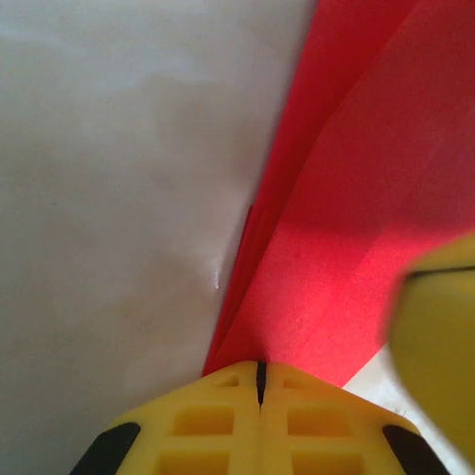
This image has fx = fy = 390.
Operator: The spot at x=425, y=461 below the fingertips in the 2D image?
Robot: yes
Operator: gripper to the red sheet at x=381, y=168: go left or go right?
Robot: right
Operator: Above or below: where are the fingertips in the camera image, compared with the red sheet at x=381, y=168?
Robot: below
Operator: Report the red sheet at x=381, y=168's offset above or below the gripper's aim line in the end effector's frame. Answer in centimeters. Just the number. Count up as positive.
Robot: 4.6
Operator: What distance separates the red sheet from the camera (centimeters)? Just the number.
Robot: 9.6
